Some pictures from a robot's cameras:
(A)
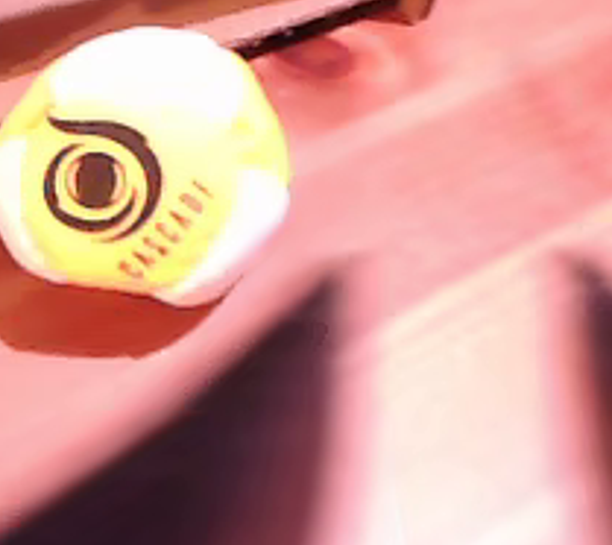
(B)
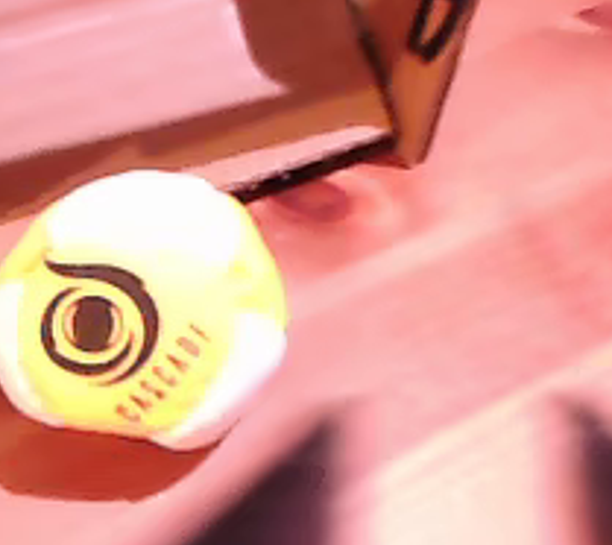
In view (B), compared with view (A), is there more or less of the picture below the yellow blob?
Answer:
less
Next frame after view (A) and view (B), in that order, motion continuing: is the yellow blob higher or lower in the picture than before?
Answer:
lower
